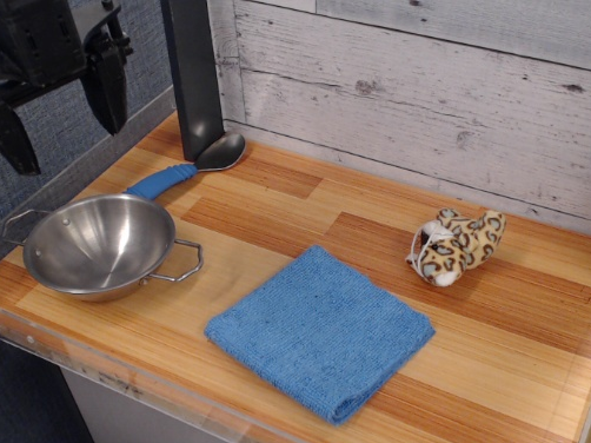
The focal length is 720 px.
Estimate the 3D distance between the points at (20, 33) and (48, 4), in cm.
1.8
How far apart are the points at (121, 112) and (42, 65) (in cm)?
7.2
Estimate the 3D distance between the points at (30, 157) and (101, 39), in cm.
7.3
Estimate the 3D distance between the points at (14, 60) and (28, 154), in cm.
5.3
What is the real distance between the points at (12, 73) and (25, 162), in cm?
5.4
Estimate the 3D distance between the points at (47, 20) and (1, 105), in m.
0.06
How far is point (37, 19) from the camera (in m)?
0.32
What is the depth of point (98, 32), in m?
0.38
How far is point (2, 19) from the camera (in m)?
0.32
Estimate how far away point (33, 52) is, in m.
0.32
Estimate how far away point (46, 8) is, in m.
0.32
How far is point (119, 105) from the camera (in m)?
0.40
